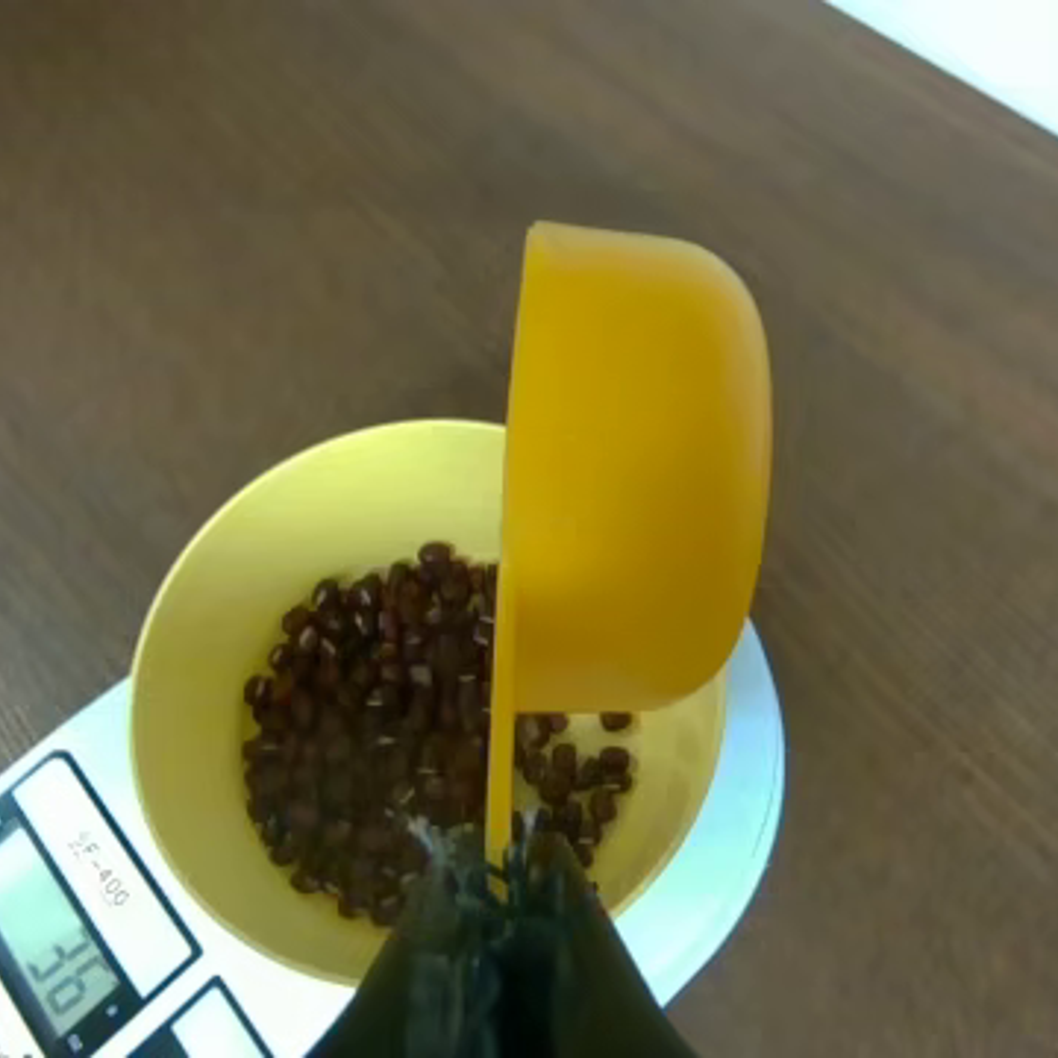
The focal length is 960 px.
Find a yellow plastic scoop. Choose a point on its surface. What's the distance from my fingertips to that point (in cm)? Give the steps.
Where the fingertips would meet: at (515, 878), depth ~ 9.5 cm
Yellow plastic scoop: at (639, 421), depth ~ 11.0 cm
Forward = object depth - fingertip depth = 11.0 - 9.5 = 1.5 cm
Right of the fingertips ~ 1.4 cm
Down from the fingertips ~ -4.7 cm
Straight-line distance = sqrt(forward**2 + right**2 + down**2) = sqrt(1.5**2 + 1.4**2 + (-4.7)**2) = 5.1 cm
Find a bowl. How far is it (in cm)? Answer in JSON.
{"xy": [392, 486], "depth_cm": 23.1}
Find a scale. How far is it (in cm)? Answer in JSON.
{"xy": [60, 956], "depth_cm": 22.8}
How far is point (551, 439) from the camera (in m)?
0.109
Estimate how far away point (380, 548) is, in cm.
24.3
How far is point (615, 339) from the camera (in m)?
0.112
